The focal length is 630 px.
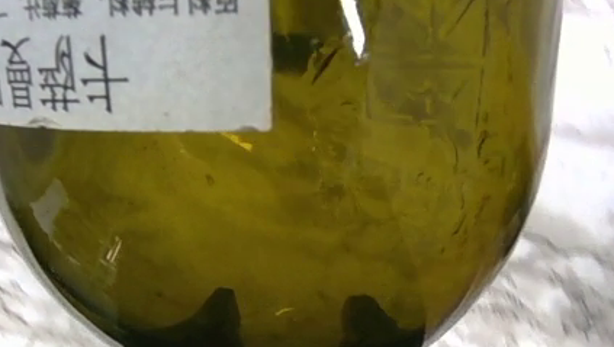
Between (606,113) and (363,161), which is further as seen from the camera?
(606,113)

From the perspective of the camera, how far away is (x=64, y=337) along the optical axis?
0.335 metres

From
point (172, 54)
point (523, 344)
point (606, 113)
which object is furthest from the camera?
point (606, 113)

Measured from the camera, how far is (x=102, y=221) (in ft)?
0.236

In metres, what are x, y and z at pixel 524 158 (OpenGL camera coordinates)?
(0.027, 0.002, -0.080)

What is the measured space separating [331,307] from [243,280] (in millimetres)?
11

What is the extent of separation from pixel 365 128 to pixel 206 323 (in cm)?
2.9

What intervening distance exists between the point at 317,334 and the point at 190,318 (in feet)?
0.050

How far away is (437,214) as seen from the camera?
0.073 m

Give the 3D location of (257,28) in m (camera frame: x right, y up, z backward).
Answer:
(-0.005, 0.014, -0.064)

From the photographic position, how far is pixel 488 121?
0.074 meters

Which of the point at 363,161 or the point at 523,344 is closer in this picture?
the point at 363,161

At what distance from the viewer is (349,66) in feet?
0.217

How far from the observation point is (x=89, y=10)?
65 millimetres

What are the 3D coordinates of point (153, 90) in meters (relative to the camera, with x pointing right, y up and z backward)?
(-0.016, 0.008, -0.065)

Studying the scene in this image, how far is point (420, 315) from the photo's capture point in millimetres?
78

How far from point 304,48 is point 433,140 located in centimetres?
1.8

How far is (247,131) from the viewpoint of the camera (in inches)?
2.60

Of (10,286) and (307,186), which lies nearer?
(307,186)

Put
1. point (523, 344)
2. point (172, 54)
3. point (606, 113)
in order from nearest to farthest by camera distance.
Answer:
1. point (172, 54)
2. point (523, 344)
3. point (606, 113)

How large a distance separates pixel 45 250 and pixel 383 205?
0.042 meters

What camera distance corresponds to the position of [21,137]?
7.3cm
